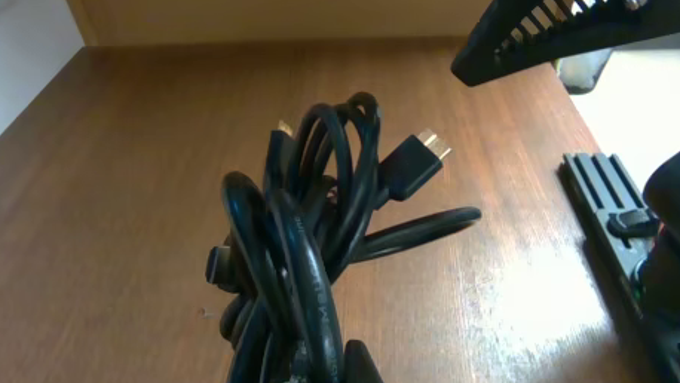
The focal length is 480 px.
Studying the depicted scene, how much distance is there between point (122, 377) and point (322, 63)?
0.553 m

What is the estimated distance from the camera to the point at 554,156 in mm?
587

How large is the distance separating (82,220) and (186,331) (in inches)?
8.32

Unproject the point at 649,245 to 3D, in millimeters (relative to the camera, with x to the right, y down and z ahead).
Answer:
(286, 50, 443)

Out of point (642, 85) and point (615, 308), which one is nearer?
point (615, 308)

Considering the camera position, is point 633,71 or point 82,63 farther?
point 633,71

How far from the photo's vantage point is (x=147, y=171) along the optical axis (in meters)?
0.599

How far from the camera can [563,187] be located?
0.546m

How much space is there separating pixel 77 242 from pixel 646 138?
2.079m

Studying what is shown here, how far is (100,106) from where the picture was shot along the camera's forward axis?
2.366ft

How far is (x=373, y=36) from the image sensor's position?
0.847m

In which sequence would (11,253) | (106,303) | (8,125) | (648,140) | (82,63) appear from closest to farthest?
(106,303) < (11,253) < (8,125) < (82,63) < (648,140)

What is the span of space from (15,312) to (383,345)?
0.349 m

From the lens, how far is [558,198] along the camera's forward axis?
1.754 ft

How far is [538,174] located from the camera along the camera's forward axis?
56.5cm

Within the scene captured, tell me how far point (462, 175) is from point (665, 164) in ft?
0.788

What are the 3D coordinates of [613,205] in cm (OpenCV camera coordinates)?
(28.3, 1.5, 49.5)

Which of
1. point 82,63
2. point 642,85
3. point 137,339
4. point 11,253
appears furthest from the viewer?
point 642,85

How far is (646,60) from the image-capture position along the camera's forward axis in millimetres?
2374

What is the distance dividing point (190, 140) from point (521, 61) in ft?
1.752

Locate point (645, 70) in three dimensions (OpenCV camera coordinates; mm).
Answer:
(1464, -581, 2303)

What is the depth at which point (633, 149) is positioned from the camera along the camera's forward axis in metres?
1.877
